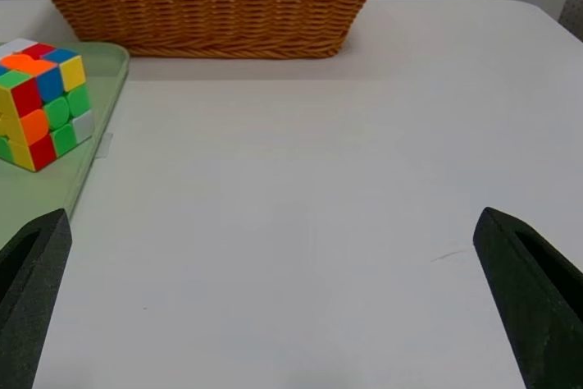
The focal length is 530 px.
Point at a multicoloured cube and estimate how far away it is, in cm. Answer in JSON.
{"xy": [21, 82], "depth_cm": 29.1}
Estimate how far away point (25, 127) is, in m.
0.30
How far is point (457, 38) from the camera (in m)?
0.49
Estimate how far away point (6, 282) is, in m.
0.10
